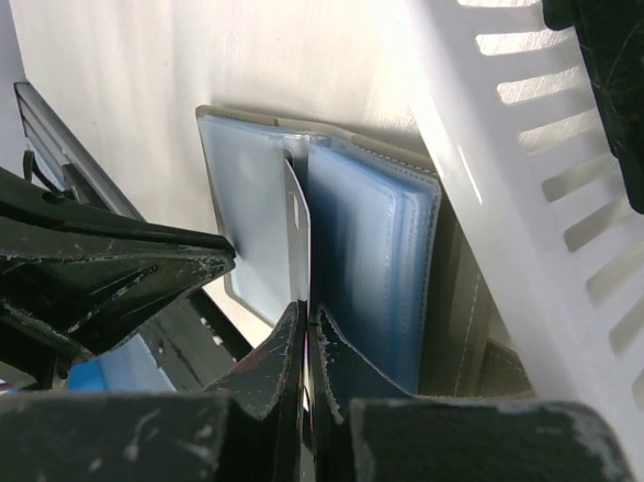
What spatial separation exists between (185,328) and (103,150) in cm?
16.7

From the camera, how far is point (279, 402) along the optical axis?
69mm

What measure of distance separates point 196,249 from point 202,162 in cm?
5.6

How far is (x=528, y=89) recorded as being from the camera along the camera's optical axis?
3.18 inches

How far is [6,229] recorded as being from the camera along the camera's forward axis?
0.522 feet

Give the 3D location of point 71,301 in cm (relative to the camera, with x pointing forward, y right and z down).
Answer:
(19.1, -11.3, 2.8)

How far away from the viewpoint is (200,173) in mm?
234

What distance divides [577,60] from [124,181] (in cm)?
32.4

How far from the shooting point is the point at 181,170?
251mm

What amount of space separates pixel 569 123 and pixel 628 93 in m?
0.010

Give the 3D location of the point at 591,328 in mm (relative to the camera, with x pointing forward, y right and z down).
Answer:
(71, 45, 15)

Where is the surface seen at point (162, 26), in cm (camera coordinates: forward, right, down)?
(22.1, -8.2, -11.0)

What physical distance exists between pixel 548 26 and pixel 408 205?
46mm

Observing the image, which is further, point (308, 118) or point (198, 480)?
point (308, 118)

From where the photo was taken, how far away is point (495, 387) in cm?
12.8

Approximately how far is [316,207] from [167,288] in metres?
0.105

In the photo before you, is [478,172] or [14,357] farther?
[14,357]

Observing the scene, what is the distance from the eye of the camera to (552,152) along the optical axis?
79 mm

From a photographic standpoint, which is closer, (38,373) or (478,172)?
(478,172)

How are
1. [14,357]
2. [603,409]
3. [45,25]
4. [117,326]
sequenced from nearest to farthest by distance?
1. [603,409]
2. [14,357]
3. [117,326]
4. [45,25]

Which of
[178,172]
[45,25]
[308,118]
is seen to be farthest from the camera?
[45,25]

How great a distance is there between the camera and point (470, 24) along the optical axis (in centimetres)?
7.6

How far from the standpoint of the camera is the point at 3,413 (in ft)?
0.107
